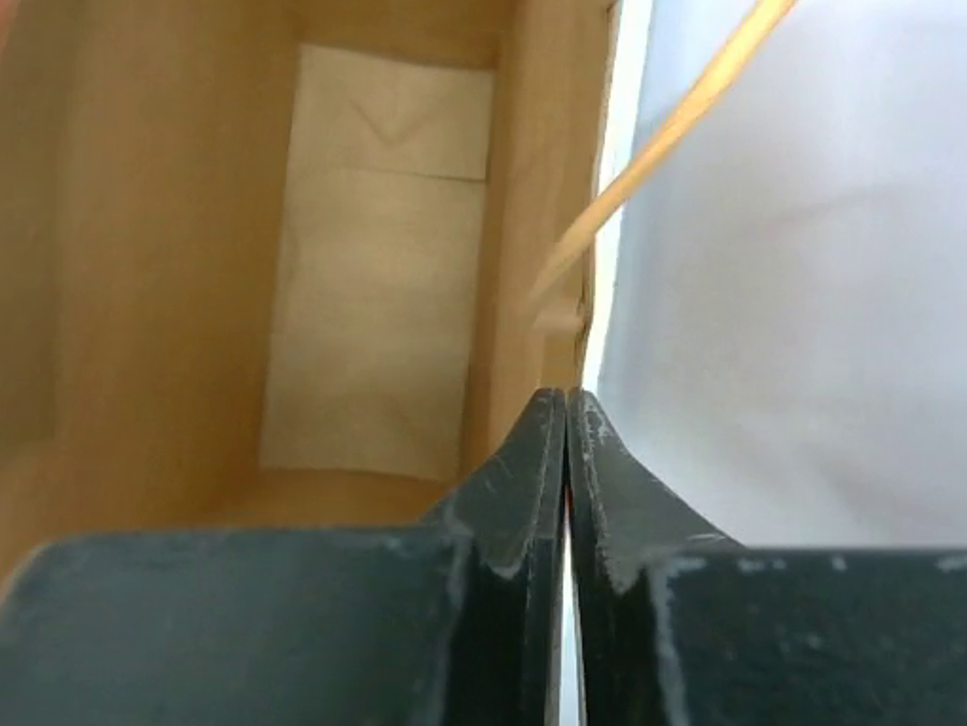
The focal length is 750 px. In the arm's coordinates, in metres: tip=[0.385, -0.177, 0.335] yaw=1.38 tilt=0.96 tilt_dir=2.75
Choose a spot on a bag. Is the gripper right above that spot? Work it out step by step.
Bag: pixel (283, 156)
Where the gripper would land: (433, 370)
Offset right in the picture ≈ -0.088 m
Offset up in the picture ≈ 0.122 m
Picture right, in the arm's axes = (cos(yaw), sin(yaw)) = (cos(1.38), sin(1.38)) = (0.190, 0.982)
Picture up, in the arm's axes = (-sin(yaw), cos(yaw)) = (-0.982, 0.190)
Move = offset right · picture right + offset up · picture up = -0.088 · (0.190, 0.982) + 0.122 · (-0.982, 0.190) = (-0.137, -0.063) m
Goal = tip + move = (0.385, -0.177) + (-0.137, -0.063) = (0.248, -0.240) m
Length of the move = √((-0.137)² + (-0.063)²) = 0.151 m
Lined up (within 0.02 m)? 0.151 ≥ 0.02, so no
